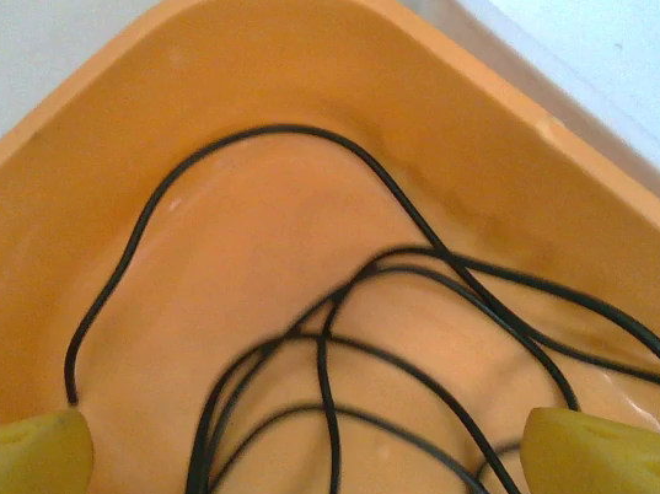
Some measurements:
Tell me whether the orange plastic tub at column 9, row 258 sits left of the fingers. Yes
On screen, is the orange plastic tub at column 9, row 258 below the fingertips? No.
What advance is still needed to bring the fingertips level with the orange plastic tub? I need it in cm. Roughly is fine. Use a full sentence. The forward distance from the fingertips along the tool axis to the orange plastic tub is 5 cm.
